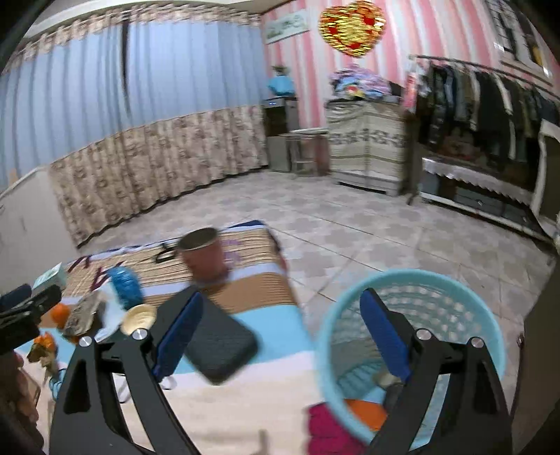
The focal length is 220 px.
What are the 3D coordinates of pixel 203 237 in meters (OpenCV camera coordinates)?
(-0.134, 0.014, 0.355)

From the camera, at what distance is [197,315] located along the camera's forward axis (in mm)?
97

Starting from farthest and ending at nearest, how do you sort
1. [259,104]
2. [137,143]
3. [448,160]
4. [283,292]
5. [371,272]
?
[259,104], [137,143], [448,160], [371,272], [283,292]

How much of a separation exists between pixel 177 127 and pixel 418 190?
2684mm

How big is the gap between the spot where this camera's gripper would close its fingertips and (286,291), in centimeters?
18.6

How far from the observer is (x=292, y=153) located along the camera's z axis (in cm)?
265.8

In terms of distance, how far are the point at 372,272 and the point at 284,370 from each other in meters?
0.919

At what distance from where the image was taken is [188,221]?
1.773m

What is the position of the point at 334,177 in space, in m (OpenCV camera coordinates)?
(0.568, -0.550, 2.191)

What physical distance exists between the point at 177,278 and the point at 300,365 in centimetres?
26.2

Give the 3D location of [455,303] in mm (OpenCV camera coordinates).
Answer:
(262, 110, 230)

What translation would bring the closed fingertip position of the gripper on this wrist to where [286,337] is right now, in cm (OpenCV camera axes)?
(0.6, 9.2, 10.5)

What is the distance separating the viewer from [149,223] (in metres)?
1.843

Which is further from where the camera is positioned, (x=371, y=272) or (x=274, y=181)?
(x=274, y=181)

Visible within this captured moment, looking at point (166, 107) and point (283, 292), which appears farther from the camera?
point (166, 107)

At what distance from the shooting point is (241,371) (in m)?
0.196

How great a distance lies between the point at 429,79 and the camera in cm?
107.3

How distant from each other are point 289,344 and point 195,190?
2.679 m

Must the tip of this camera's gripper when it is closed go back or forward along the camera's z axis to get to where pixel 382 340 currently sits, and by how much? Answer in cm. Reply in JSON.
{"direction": "back", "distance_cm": 5.0}

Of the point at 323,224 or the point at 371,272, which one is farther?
the point at 323,224

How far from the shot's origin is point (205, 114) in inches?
89.02

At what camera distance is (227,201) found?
2.074 metres

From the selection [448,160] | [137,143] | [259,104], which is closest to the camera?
[448,160]

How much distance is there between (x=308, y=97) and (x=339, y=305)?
9.316ft

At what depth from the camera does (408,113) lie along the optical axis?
1336mm

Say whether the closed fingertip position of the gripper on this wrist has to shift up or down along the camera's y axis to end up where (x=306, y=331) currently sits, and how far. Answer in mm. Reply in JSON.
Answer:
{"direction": "down", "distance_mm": 88}

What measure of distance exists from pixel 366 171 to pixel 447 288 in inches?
72.45
